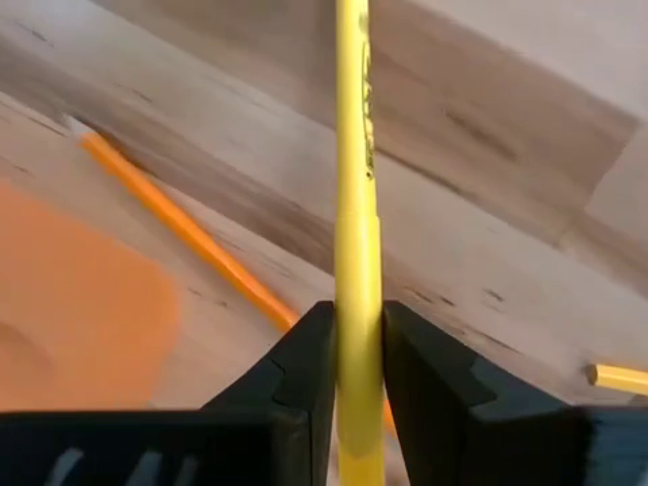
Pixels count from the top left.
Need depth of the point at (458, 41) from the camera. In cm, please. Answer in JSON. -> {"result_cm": 13.0}
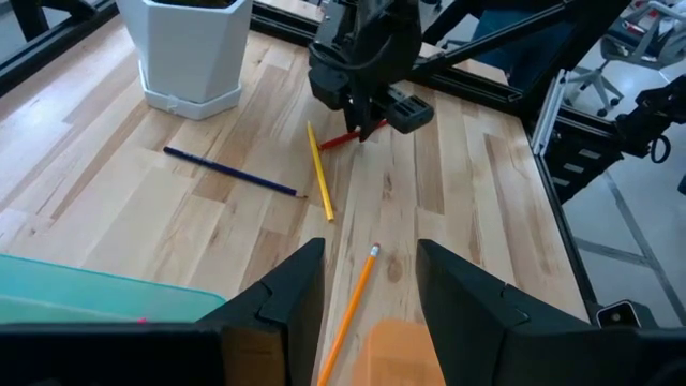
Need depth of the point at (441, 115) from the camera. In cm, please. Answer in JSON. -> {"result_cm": 61.2}
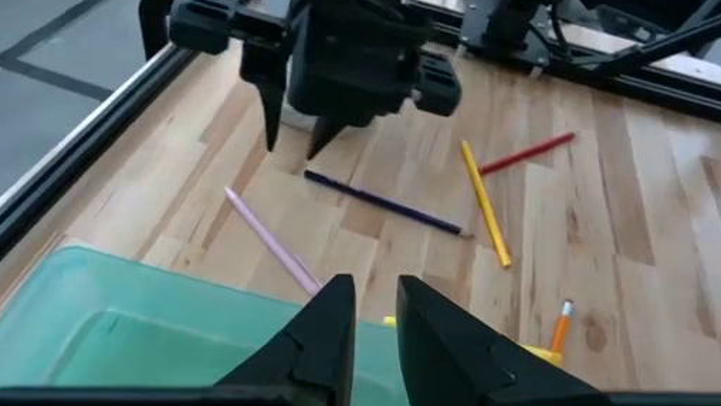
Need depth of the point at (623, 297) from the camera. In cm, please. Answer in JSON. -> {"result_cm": 42.3}
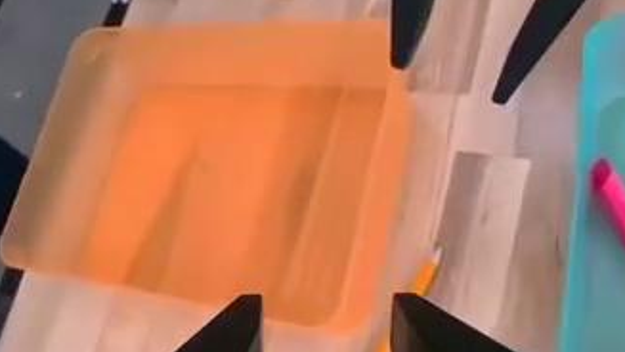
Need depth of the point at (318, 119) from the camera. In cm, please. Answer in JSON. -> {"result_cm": 44.1}
